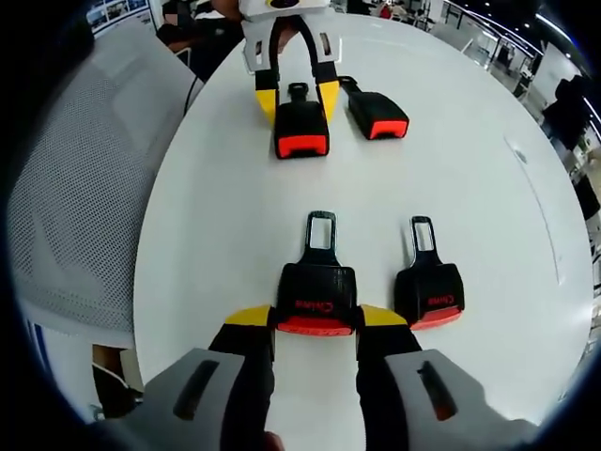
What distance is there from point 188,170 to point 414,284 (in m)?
0.24

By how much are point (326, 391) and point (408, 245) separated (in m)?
0.13

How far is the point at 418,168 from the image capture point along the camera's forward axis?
7.21 inches

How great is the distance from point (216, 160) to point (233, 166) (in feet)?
0.09

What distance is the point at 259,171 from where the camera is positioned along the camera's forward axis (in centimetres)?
18.3

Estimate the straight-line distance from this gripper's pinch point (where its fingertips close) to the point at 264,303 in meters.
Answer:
0.04

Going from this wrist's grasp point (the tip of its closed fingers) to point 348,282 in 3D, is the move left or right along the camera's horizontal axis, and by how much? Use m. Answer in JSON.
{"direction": "right", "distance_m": 0.023}

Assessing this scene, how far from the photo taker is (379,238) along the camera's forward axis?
15.4 cm

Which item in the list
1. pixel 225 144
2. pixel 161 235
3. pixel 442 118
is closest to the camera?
pixel 161 235

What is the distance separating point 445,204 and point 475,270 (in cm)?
7.4

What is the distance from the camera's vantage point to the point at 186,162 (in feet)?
0.64

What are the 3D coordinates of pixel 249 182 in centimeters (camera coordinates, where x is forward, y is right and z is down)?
(17.8, -5.4, -3.9)

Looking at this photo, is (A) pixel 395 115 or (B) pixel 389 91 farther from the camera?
(B) pixel 389 91

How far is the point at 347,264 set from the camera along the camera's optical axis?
146 millimetres

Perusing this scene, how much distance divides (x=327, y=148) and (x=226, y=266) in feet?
0.45

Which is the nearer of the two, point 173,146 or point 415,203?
point 415,203

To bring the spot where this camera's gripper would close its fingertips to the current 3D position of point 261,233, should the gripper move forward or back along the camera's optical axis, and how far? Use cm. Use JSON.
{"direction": "forward", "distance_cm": 3.2}

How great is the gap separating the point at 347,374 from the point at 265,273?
0.10m

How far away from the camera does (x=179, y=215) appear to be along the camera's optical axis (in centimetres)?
16.6

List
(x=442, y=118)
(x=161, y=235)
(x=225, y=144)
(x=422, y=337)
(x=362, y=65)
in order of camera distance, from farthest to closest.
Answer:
(x=362, y=65), (x=442, y=118), (x=225, y=144), (x=161, y=235), (x=422, y=337)

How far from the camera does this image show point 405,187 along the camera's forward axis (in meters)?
0.17

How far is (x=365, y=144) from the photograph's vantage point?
0.20m

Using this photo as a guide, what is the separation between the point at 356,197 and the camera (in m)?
0.17

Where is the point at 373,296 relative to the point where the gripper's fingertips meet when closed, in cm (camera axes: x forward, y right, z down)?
(1.1, 4.5, -0.9)

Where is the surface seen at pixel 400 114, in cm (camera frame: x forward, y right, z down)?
(17.7, 10.3, -12.2)

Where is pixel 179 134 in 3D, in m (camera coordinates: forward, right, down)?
(0.219, -0.180, -0.127)

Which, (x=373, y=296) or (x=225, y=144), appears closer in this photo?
(x=373, y=296)
